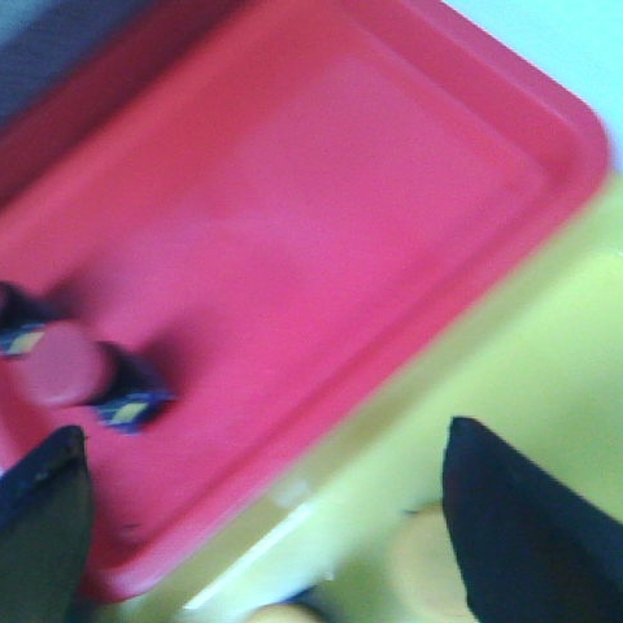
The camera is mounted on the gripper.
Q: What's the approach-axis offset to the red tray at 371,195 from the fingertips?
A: About 24.0 centimetres along the axis.
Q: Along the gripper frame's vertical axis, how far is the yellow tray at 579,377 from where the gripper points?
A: You'd move 6.4 centimetres down.
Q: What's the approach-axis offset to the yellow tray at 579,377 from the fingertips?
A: About 16.0 centimetres along the axis.
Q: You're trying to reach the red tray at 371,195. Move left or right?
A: My answer: right.
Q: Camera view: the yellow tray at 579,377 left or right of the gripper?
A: right
